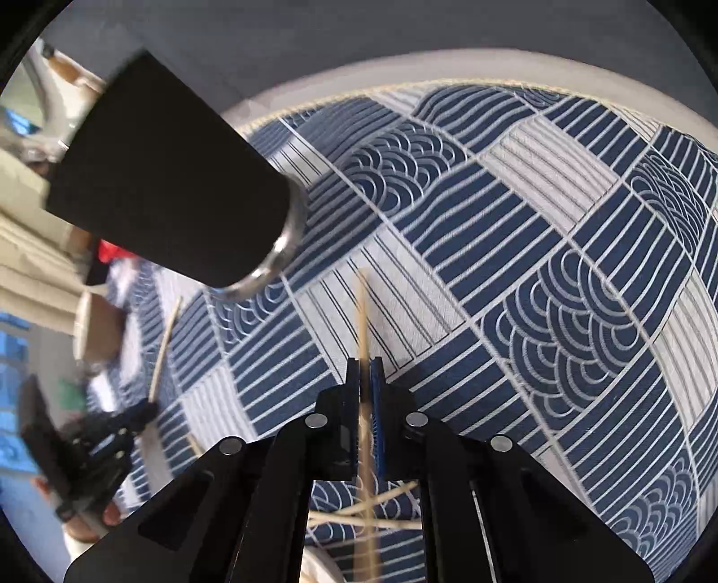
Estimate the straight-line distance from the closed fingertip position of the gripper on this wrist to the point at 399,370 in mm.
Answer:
20

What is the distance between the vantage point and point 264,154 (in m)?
0.240

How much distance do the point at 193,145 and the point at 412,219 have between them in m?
0.132

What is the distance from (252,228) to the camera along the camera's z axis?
0.170 metres

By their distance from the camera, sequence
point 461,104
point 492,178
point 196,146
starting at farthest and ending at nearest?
point 461,104 → point 492,178 → point 196,146

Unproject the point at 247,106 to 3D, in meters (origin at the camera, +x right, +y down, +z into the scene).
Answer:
(-0.177, -0.307, 0.338)

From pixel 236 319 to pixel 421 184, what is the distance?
158mm

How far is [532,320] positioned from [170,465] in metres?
0.317

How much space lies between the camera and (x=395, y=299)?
0.147 m

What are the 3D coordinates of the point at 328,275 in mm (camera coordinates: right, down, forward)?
(-18, -14, 168)

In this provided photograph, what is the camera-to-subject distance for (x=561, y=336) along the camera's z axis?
10.6 cm

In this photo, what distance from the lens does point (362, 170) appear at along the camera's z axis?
18.1 cm

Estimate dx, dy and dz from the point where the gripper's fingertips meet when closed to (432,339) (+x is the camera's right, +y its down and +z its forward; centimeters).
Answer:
(3.6, -1.6, 0.4)

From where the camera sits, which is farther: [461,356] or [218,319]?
[218,319]

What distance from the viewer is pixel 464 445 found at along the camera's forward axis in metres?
0.072

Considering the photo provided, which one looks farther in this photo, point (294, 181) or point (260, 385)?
point (294, 181)

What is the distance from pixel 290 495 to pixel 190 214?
0.492 ft

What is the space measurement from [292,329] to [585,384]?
0.168m

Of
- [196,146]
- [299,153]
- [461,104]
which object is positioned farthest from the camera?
[299,153]

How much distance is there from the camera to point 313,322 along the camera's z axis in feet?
0.535

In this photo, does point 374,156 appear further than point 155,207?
Yes

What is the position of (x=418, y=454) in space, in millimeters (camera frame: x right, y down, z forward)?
(18, 46, 71)

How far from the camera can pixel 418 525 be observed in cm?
10.5

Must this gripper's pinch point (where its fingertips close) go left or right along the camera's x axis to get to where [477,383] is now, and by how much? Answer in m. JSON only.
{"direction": "right", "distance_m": 0.056}

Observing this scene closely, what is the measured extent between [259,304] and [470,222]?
146 millimetres

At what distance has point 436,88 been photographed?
17.7 cm

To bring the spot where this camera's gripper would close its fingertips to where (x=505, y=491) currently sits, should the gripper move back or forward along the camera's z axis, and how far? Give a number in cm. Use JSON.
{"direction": "back", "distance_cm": 8.0}
